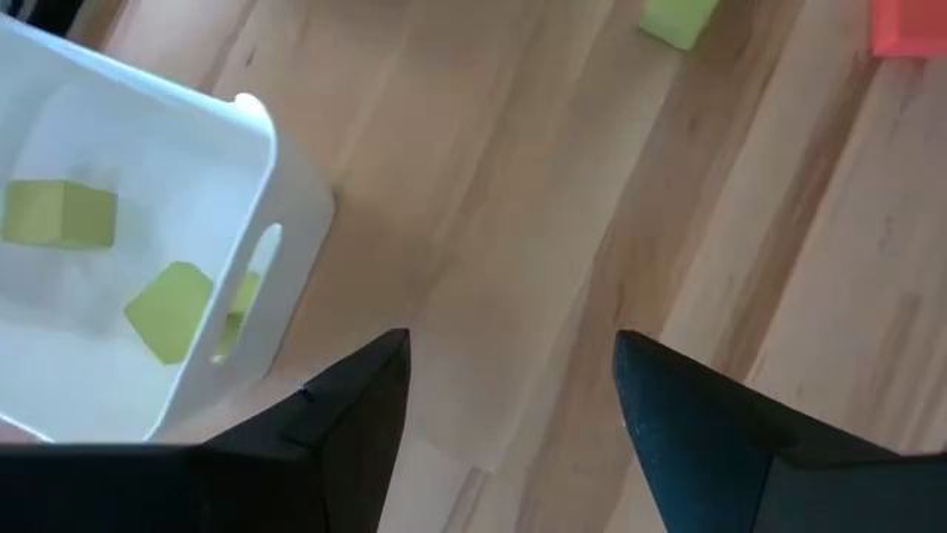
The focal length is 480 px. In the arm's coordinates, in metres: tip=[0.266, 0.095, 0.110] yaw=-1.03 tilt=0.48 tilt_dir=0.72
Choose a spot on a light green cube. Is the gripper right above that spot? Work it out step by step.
Light green cube: at (56, 212)
Where the gripper would land: (523, 341)
Offset right in the image ≈ -0.218 m
Offset up in the image ≈ 0.060 m
Image right, in the arm's axes = (cos(yaw), sin(yaw)) = (cos(-1.03), sin(-1.03)) = (0.515, -0.857)
Image up, in the arm's axes = (-sin(yaw), cos(yaw)) = (0.857, 0.515)
Move = offset right × image right + offset up × image up = -0.218 × (0.515, -0.857) + 0.060 × (0.857, 0.515) = (-0.061, 0.218) m
Target = tip + move = (0.266, 0.095) + (-0.061, 0.218) = (0.205, 0.313) m
Distance to move = √((-0.061)² + 0.218²) = 0.226 m
Lined up (within 0.02 m)? 0.226 ≥ 0.02, so no
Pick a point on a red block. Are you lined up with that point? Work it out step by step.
Red block: at (909, 24)
Where the gripper would land: (523, 341)
Offset right in the image ≈ 0.177 m
Offset up in the image ≈ 0.143 m
Image right, in the arm's axes = (cos(yaw), sin(yaw)) = (cos(-1.03), sin(-1.03)) = (0.515, -0.857)
Image up, in the arm's axes = (-sin(yaw), cos(yaw)) = (0.857, 0.515)
Move = offset right × image right + offset up × image up = 0.177 × (0.515, -0.857) + 0.143 × (0.857, 0.515) = (0.214, -0.078) m
Target = tip + move = (0.266, 0.095) + (0.214, -0.078) = (0.480, 0.017) m
Distance to move = √(0.214² + (-0.078)²) = 0.228 m
Lined up (within 0.02 m)? 0.228 ≥ 0.02, so no
